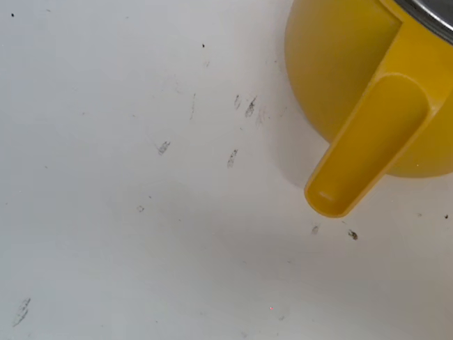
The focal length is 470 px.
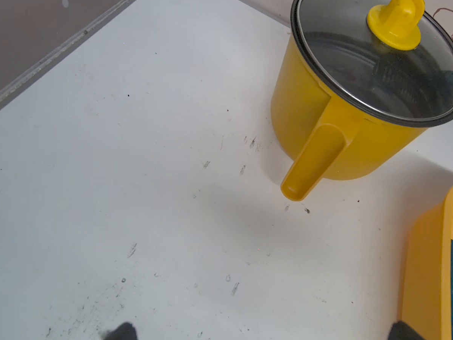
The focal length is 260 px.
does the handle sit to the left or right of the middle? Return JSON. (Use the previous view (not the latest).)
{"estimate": "right"}
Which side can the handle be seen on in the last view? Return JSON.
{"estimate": "right"}
